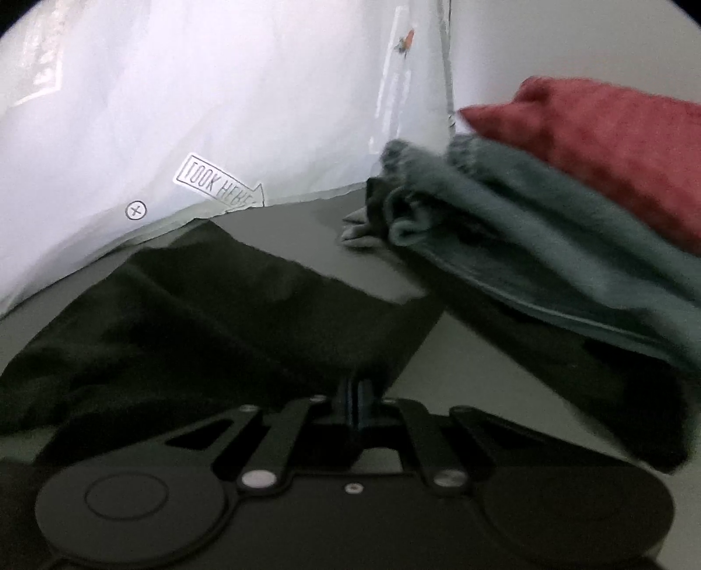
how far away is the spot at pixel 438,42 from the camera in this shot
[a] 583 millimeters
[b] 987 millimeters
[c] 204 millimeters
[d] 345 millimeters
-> [d] 345 millimeters
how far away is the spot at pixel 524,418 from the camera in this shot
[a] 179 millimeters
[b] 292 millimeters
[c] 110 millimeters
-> [a] 179 millimeters
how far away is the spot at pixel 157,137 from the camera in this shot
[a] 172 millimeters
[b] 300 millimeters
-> [b] 300 millimeters
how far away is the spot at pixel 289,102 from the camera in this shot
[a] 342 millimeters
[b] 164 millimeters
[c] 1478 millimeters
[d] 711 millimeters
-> [a] 342 millimeters
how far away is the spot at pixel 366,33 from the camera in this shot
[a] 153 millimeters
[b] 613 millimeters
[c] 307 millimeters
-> [c] 307 millimeters
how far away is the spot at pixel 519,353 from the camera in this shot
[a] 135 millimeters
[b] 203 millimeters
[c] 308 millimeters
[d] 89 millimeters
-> [b] 203 millimeters
